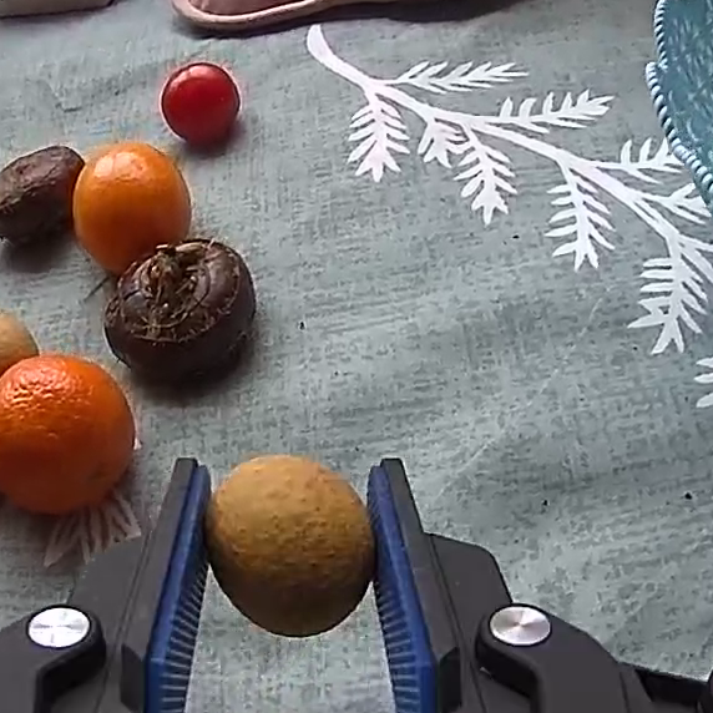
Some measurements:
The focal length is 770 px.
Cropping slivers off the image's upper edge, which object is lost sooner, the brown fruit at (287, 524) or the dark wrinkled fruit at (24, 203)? The dark wrinkled fruit
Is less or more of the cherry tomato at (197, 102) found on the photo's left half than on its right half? More
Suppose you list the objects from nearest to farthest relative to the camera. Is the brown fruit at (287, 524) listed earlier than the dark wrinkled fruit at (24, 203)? Yes
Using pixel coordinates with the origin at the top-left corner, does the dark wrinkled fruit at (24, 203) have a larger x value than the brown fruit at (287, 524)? No
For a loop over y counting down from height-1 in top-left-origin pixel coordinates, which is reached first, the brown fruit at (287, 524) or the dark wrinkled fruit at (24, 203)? The brown fruit
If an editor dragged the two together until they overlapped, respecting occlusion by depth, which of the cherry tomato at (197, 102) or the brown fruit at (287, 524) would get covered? The cherry tomato
